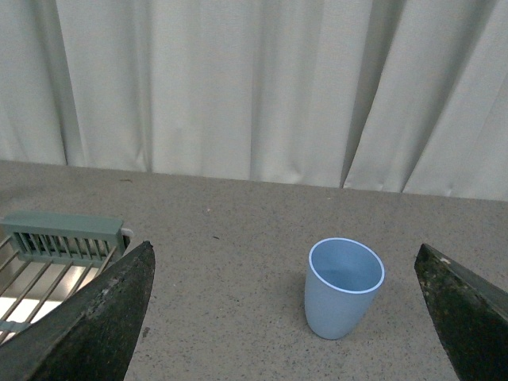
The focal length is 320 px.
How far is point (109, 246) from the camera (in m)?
0.479
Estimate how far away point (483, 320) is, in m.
0.073
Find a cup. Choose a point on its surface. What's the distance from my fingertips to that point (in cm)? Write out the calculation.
Where the fingertips would meet: at (285, 252), depth ≈ 10.2 cm
Cup: at (344, 279), depth ≈ 38.4 cm
Forward = object depth - fingertip depth = 38.4 - 10.2 = 28.2 cm
Right of the fingertips ≈ 10.1 cm
Down from the fingertips ≈ 8.4 cm
Straight-line distance = √(forward² + right² + down²) = √(28.2² + 10.1² + 8.4²) = 31.1 cm
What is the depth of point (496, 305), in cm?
7.0
